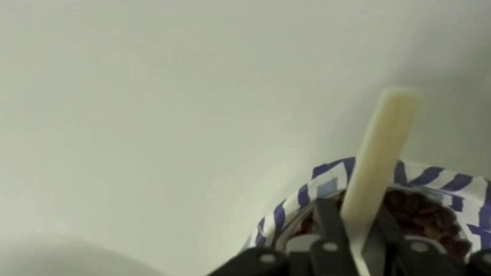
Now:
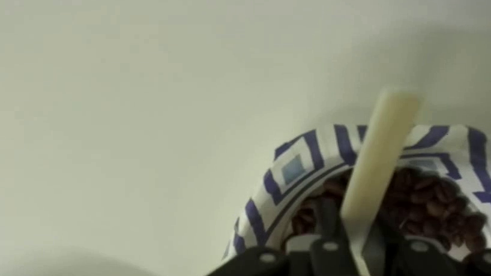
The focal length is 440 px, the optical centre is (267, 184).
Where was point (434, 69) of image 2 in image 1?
[438, 129]
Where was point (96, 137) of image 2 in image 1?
[113, 143]
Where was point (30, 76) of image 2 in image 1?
[50, 78]
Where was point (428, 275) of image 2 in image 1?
on the gripper
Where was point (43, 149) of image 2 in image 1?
[56, 147]
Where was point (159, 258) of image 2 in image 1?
[162, 255]
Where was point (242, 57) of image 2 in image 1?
[267, 93]
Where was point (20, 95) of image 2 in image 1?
[38, 94]
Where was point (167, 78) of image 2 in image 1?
[192, 101]
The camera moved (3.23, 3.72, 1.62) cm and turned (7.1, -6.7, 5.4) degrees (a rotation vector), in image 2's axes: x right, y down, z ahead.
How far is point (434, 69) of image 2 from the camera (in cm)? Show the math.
In image 1: (438, 129)
Lens distortion: small
Without the rotation = (438, 129) rotated by (-7.1, 6.7, -5.4) degrees = (494, 163)
Shift in y = 163 − 69 = 94 px
Pixels from centre = 163 − 184 = -21 px
Depth = (focal length × move down − pixels from centre × move ahead) ÷ shift = (440 × 3.72 − (-21) × 1.62) ÷ 94 = (1636.8 − (-34.02)) ÷ 94 = 1670.82 ÷ 94 = 17.8 cm
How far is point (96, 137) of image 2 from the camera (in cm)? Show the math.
In image 1: (113, 143)
Lens distortion: small
Without the rotation = (113, 143) rotated by (-7.1, 6.7, -5.4) degrees = (168, 210)
Shift in y = 210 − 137 = 73 px
Pixels from centre = 210 − 184 = 26 px
Depth = (focal length × move down − pixels from centre × move ahead) ÷ shift = (440 × 3.72 − 26 × 1.62) ÷ 73 = (1636.8 − 42.12) ÷ 73 = 1594.68 ÷ 73 = 21.8 cm
